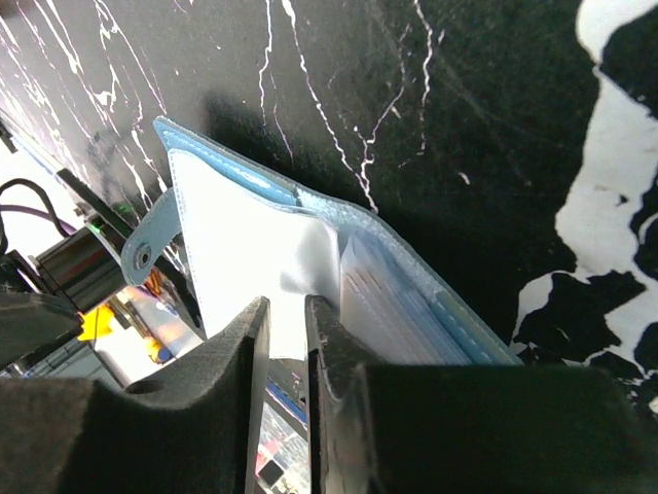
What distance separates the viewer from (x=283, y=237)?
12.7 cm

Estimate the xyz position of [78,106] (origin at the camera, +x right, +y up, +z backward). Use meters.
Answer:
(-0.129, 0.072, -0.223)

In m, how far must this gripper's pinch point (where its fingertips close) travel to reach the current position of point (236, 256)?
0.024

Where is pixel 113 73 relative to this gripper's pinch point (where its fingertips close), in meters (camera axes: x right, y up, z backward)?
(-0.065, 0.084, -0.013)

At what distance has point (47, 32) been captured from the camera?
187 millimetres

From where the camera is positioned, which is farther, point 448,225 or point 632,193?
point 448,225

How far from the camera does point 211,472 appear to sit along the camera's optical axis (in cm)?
6.0

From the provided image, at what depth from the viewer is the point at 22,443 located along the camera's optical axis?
0.029 meters

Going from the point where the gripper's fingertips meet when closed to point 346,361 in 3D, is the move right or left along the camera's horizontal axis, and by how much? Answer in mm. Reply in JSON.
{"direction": "right", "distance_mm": 18}

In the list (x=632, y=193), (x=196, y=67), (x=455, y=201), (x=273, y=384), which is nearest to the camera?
(x=632, y=193)

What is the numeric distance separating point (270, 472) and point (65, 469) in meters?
0.770

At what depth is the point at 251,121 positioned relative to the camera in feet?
0.376

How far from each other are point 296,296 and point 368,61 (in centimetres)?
8.6

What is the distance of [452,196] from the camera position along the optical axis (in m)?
0.082

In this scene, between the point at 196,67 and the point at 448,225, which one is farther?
the point at 196,67

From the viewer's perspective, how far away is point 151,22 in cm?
11.9

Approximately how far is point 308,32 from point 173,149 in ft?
0.242

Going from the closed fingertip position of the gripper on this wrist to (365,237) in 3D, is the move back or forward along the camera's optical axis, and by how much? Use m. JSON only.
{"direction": "back", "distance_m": 0.047}

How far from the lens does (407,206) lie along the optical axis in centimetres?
9.2

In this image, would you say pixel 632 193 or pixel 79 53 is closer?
pixel 632 193

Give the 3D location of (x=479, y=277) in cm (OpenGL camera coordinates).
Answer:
(3.0, -0.6, -9.0)

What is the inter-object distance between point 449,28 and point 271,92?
0.048 m

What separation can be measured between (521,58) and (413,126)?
2.2 cm

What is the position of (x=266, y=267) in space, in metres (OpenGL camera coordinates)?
(-0.021, -0.007, -0.146)

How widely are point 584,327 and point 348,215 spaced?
5.1cm

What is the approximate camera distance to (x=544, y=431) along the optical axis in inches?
1.23

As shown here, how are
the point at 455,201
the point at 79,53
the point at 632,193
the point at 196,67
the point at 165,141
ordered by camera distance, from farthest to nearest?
1. the point at 79,53
2. the point at 165,141
3. the point at 196,67
4. the point at 455,201
5. the point at 632,193
